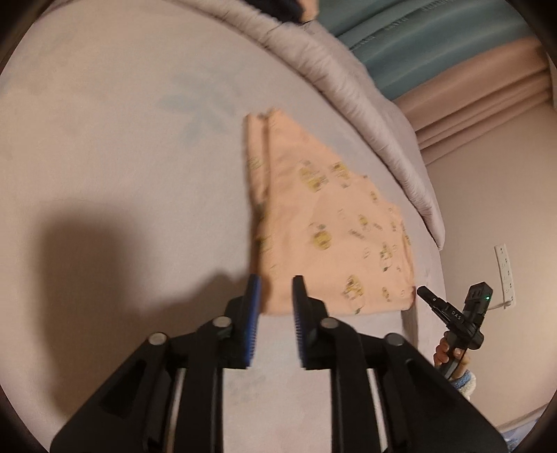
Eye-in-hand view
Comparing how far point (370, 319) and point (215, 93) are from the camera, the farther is point (370, 319).
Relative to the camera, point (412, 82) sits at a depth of thirty-five inches.
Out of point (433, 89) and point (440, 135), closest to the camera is point (433, 89).
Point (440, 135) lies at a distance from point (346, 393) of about sixty-eight inches.
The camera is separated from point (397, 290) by twelve inches.
